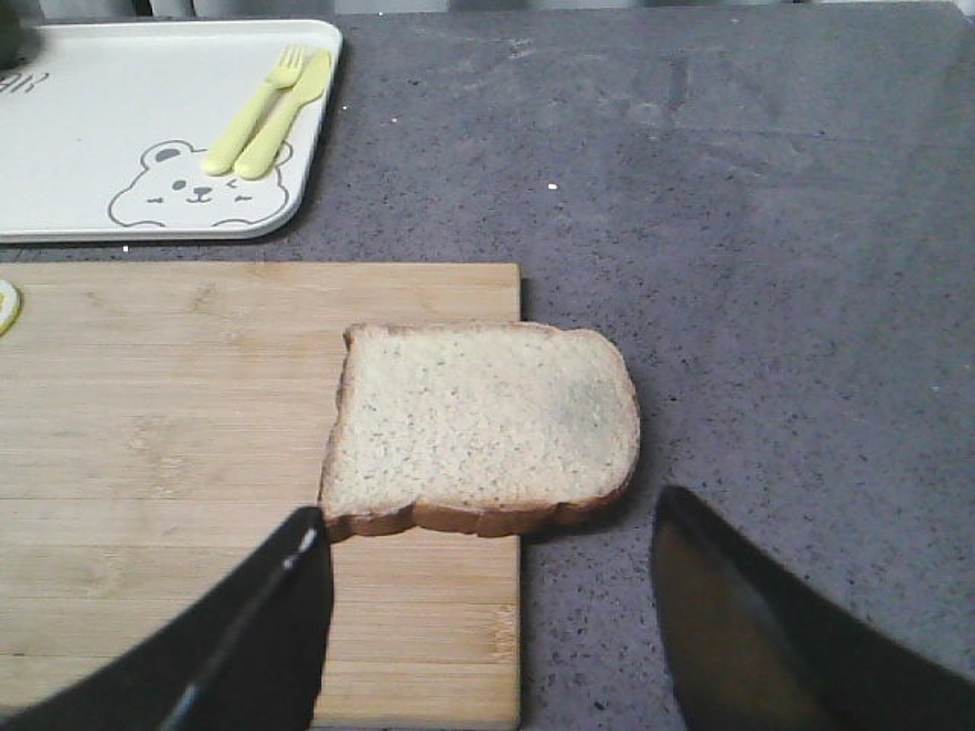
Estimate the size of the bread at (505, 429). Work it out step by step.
True size ≈ 13.6 cm
Endpoints: (331, 433), (638, 426)
Size in the image = √((638 − 331)² + (433 − 426)²) = 307 px
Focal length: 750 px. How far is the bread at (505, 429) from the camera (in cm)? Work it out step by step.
Distance = focal length × true size ÷ size in the image = 750 × 13.6 ÷ 307 = 33.2 cm
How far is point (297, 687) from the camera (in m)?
0.092
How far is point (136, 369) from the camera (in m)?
0.381
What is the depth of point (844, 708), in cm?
6.1
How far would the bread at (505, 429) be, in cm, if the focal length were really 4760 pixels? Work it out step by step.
Distance = focal length × true size ÷ size in the image = 4760 × 13.6 ÷ 307 = 210.9 cm
